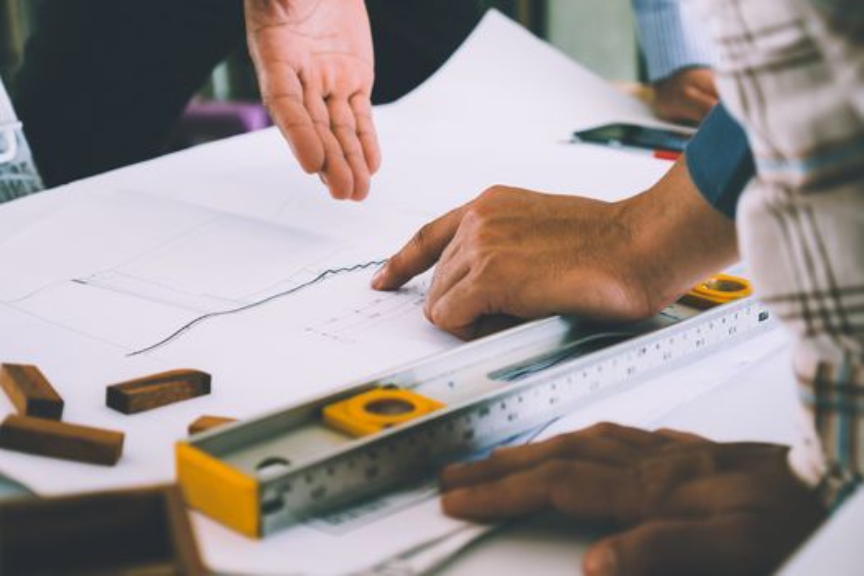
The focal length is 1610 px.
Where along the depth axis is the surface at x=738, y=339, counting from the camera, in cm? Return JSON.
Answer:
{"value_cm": 86}
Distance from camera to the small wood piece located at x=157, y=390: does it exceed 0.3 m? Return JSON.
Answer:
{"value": true}
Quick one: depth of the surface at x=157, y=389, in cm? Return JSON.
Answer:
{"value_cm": 76}
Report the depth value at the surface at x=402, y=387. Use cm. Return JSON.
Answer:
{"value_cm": 75}
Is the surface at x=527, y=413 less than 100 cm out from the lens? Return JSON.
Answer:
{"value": true}
